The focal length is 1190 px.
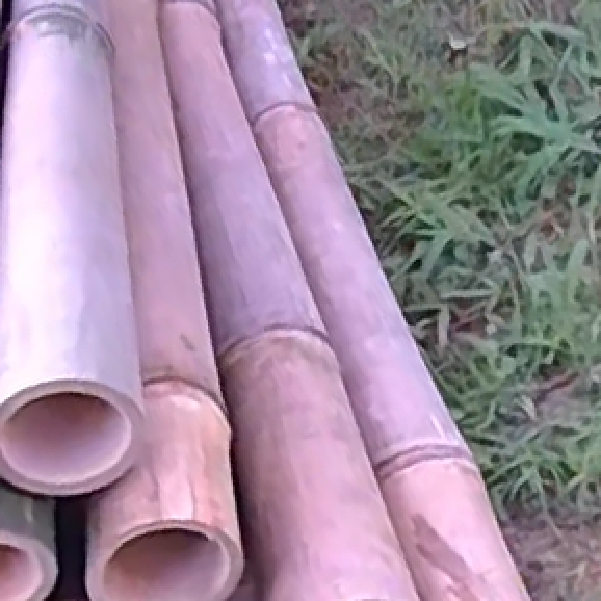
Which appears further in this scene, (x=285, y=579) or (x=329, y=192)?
(x=329, y=192)

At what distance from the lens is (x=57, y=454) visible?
59.7 centimetres

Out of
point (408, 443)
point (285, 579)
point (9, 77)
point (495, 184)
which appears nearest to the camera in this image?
point (285, 579)

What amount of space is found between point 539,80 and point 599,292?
13.75 inches

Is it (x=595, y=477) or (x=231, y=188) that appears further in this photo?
(x=231, y=188)

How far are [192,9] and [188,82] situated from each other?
20.3 centimetres

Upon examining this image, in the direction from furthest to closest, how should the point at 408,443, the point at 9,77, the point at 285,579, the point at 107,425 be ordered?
1. the point at 9,77
2. the point at 408,443
3. the point at 285,579
4. the point at 107,425

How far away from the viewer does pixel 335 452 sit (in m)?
0.72

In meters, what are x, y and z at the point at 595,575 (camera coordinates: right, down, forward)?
(0.195, 0.182, 0.789)

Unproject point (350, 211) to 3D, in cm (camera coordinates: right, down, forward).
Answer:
(4.4, -7.8, 103.9)

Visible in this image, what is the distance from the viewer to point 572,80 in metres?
1.29

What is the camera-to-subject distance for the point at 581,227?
3.625 ft

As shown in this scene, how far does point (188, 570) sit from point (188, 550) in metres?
0.01

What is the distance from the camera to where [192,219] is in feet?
2.93

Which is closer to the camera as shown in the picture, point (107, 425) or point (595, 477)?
point (107, 425)

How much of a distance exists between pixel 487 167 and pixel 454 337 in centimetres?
25.1

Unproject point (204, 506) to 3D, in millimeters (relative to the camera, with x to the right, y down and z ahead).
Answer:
(-49, 105, 614)

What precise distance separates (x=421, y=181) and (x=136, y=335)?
0.56 metres

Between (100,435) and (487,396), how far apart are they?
1.311ft

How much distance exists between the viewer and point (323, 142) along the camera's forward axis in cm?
112.1

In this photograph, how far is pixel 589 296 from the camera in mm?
1026

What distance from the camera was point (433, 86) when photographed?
4.422ft

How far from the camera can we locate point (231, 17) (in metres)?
1.34
